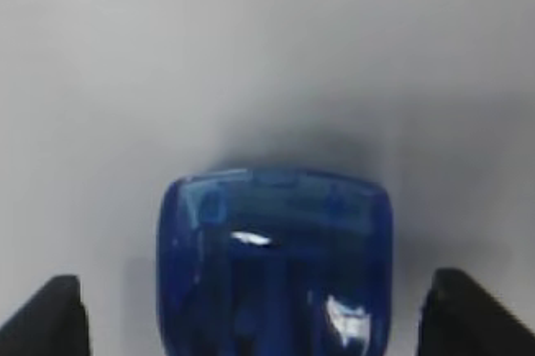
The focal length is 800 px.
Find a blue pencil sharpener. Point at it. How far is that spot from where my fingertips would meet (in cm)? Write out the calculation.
Where the fingertips would meet: pixel (249, 295), depth ≈ 12.1 cm
Blue pencil sharpener: pixel (274, 256), depth ≈ 12.2 cm
Forward = object depth - fingertip depth = 12.2 - 12.1 = 0.1 cm
Right of the fingertips ≈ 0.4 cm
Down from the fingertips ≈ -0.6 cm
Straight-line distance = √(forward² + right² + down²) = √(0.1² + 0.4² + (-0.6)²) = 0.7 cm
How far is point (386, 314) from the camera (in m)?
0.123
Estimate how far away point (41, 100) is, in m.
0.137
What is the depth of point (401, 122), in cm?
13.2
